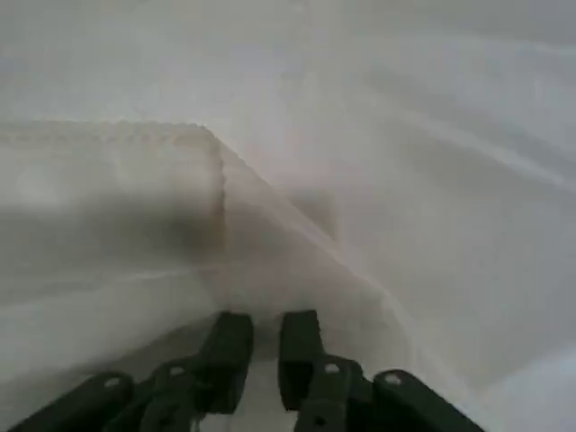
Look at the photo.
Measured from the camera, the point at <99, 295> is 15.2 cm away.
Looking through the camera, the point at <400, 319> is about 19.7 cm away.
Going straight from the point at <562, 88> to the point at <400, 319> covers 17.4 cm.
